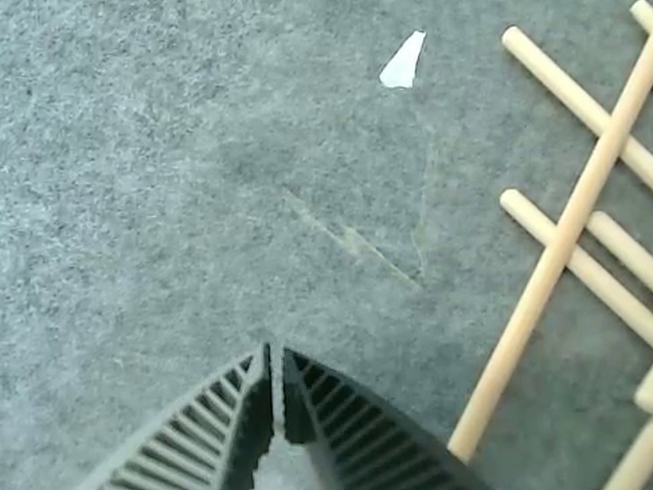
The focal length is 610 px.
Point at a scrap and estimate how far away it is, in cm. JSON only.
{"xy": [403, 61], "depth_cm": 14.8}
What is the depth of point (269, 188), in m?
0.148
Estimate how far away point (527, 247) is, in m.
0.139
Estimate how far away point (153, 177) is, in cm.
15.1
